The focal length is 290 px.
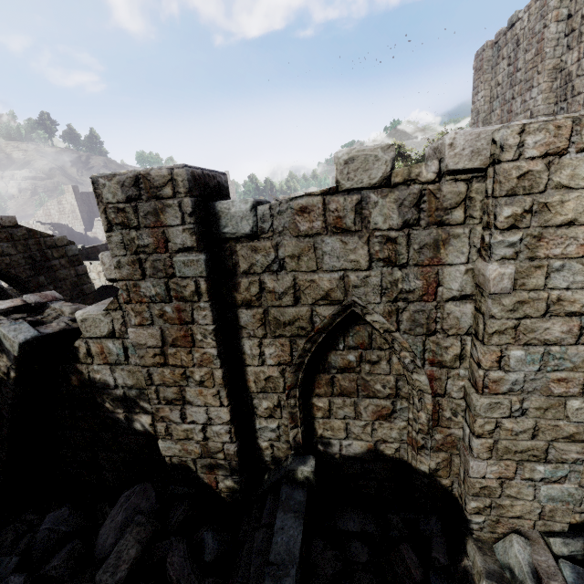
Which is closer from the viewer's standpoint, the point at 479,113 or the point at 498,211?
the point at 498,211

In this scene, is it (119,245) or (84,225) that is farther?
(84,225)

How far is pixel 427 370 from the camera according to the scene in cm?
400

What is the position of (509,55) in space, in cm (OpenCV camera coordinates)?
(925, -1007, 1241)

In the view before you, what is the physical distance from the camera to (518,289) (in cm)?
318

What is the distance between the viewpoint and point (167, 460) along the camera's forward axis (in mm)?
4855

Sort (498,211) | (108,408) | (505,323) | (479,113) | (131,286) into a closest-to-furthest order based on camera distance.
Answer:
1. (498,211)
2. (505,323)
3. (131,286)
4. (108,408)
5. (479,113)

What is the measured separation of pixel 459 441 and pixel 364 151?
4.20 meters

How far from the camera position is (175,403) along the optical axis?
4461 mm

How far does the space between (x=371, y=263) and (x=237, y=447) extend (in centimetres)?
345

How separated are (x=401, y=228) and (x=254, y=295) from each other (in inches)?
82.9

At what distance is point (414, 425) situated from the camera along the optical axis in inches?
173

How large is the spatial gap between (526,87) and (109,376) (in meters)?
15.9

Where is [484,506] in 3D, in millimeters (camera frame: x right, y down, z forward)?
(2701, 3007, 4086)

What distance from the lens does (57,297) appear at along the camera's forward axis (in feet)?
18.9

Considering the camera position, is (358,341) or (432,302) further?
(358,341)

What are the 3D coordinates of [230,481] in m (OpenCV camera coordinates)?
(-1.00, 3.06, 4.73)

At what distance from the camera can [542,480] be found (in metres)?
3.82

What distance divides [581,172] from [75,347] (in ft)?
23.0

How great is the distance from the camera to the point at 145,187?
3.52 metres

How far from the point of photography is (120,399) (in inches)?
200

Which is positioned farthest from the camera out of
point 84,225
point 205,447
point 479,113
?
point 84,225

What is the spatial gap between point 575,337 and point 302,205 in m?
3.41
